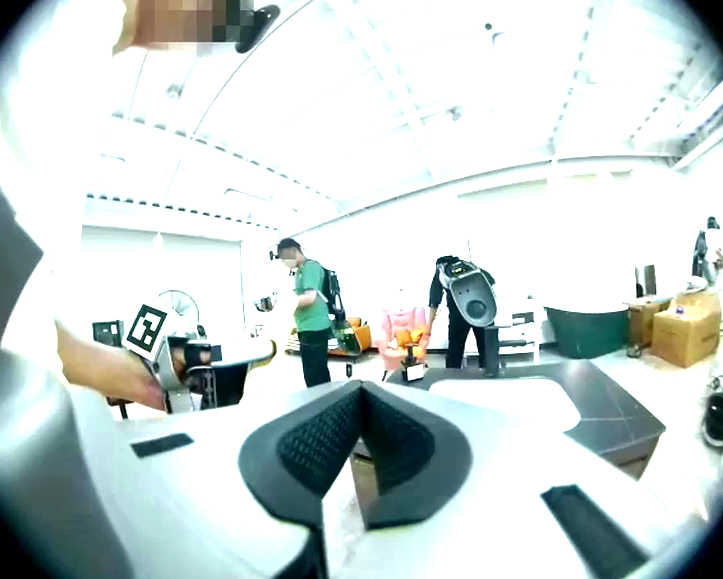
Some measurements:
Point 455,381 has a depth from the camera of sixty-three centimetres.
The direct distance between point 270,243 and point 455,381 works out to four hundred seventy-six centimetres.
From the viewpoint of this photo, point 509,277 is two hundred fifty-three centimetres away.
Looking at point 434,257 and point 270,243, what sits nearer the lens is point 434,257.
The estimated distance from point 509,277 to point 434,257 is one hundred twenty-four centimetres.
